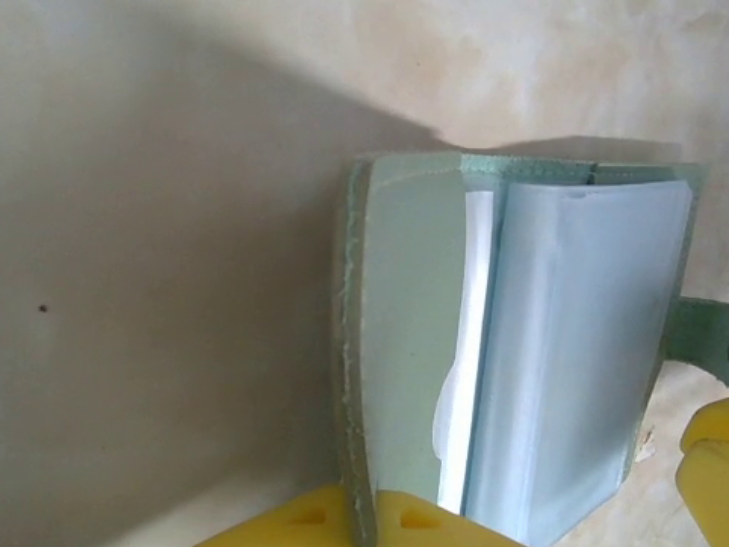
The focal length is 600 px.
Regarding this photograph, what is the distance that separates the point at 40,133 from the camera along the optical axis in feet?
0.241

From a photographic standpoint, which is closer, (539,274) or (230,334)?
(230,334)

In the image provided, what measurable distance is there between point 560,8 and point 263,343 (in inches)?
3.72

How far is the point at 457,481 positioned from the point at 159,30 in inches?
4.34

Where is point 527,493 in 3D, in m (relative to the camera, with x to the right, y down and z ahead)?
(0.039, 0.053, 0.140)

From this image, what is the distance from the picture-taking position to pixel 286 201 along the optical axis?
0.098m

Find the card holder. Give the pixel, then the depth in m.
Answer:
(409, 330), 0.111 m

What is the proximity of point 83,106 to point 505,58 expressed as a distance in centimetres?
8.2

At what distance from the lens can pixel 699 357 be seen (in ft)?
0.553

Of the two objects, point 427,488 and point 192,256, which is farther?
point 427,488

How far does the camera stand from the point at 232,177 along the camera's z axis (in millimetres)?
91

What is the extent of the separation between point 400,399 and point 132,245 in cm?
5.7

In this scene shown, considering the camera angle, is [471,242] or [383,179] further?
[471,242]

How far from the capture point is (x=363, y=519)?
77 mm

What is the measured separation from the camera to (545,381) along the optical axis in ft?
0.436

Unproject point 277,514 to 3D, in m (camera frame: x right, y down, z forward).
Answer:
(-0.012, 0.033, 0.079)

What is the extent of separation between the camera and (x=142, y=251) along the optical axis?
8.5cm

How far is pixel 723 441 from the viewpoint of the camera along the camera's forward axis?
142 mm
